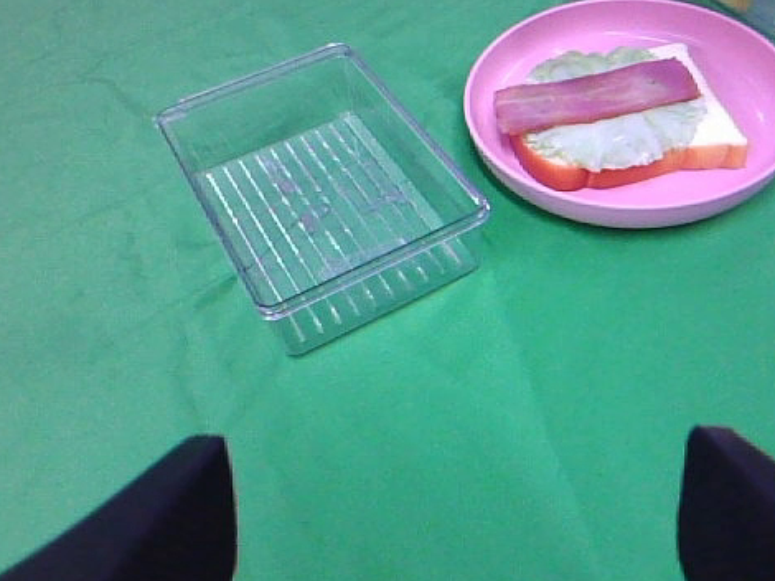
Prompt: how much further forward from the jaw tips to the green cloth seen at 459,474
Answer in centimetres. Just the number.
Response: 22.6

